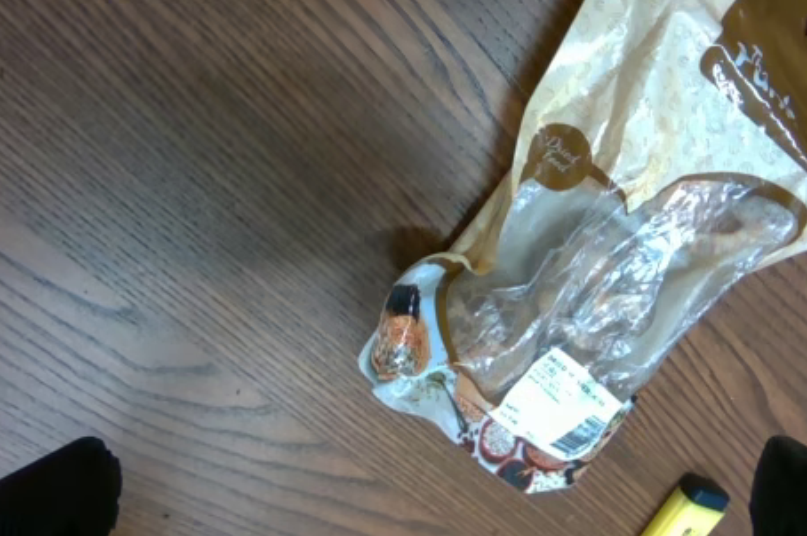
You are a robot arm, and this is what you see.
- the yellow highlighter alignment move from the gripper axis: Right by 13.1 cm; down by 16.1 cm.
- three-part gripper move to the snack bag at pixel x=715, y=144: Right by 9.9 cm; up by 2.5 cm; forward by 12.0 cm.
- jaw tips to the yellow highlighter forward along the approach axis: 12.8 cm.
